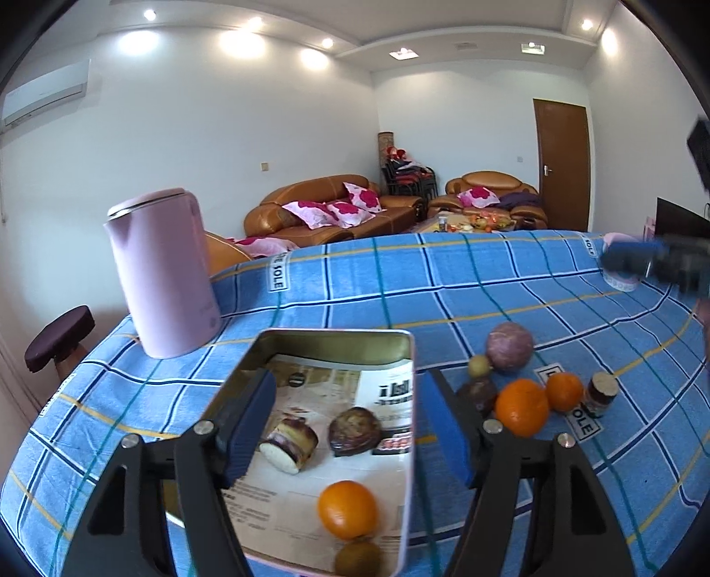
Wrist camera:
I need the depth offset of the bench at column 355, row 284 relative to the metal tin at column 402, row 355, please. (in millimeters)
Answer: 155 millimeters
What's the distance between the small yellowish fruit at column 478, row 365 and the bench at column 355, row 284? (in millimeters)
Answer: 228 millimeters
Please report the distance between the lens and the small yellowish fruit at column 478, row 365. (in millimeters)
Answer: 219 millimeters
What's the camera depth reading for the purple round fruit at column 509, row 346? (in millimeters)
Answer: 210 millimeters
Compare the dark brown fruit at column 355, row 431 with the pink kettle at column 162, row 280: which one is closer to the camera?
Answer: The dark brown fruit
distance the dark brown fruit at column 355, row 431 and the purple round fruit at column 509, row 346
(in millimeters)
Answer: 152 millimeters
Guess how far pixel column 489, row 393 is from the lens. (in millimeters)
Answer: 186 millimeters
